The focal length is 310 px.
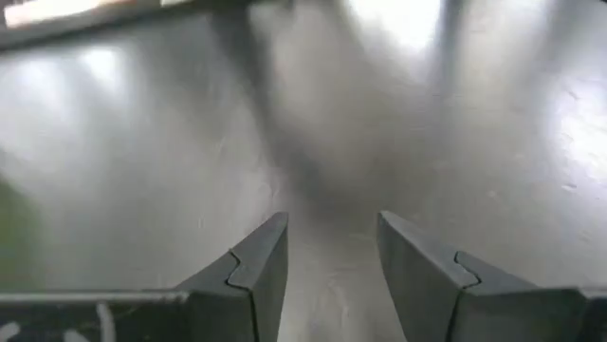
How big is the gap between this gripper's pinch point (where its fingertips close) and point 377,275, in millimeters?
66

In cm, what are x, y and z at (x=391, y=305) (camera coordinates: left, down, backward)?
(-4.2, 6.5, -15.1)

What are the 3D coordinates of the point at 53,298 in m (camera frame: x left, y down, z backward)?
(0.029, 0.014, -0.035)

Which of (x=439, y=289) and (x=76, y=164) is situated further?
(x=76, y=164)

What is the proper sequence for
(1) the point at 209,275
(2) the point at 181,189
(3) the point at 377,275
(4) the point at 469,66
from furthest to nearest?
(4) the point at 469,66
(2) the point at 181,189
(3) the point at 377,275
(1) the point at 209,275

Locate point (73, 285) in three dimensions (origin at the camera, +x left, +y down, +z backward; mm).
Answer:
(135, 65, -177)

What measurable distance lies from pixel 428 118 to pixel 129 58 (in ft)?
1.121

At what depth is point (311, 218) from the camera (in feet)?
0.618

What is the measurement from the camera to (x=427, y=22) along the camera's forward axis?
0.341 metres

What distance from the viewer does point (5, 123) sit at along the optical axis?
0.301m

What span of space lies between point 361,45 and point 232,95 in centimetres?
14.8

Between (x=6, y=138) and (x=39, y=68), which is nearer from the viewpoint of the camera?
(x=6, y=138)

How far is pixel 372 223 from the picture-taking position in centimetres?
17.9

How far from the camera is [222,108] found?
27.4 cm

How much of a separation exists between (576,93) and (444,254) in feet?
0.843

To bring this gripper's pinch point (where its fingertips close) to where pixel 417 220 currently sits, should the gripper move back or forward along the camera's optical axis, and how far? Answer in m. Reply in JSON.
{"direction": "forward", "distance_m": 0.069}

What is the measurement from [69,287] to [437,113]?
0.903ft

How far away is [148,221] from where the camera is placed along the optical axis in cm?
20.0

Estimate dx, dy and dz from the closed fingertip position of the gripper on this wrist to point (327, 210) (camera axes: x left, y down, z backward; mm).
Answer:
(-3, 3, -81)

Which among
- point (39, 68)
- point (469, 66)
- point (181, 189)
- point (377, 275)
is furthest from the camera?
point (39, 68)

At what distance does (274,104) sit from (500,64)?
0.208 m

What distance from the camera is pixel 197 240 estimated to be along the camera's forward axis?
0.186 meters

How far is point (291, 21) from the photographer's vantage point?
0.379 metres

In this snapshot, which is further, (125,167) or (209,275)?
(125,167)

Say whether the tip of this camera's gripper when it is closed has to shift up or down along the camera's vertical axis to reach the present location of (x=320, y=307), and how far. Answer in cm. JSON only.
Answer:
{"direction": "down", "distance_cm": 4.8}

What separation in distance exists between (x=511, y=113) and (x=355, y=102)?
0.395 ft

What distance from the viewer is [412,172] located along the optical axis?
20.3 cm
